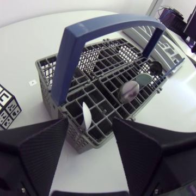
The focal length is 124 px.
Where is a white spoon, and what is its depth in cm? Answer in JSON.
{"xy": [86, 115], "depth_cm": 12.6}
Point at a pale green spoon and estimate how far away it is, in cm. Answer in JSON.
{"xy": [144, 80], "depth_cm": 18.5}
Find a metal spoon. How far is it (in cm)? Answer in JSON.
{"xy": [129, 91], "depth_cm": 15.4}
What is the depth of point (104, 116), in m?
0.145
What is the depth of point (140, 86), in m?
0.193
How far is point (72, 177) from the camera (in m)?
0.186
